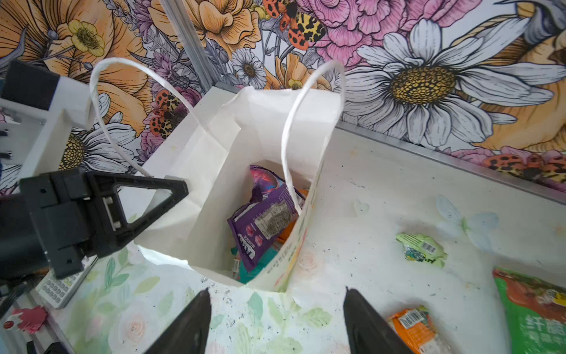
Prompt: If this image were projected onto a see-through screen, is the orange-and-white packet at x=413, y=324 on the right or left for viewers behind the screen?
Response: left

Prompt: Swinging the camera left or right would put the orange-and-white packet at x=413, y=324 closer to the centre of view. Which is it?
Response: right

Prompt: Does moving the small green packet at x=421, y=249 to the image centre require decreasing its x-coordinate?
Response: yes

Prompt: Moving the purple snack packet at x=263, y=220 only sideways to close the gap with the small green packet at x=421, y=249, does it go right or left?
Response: right

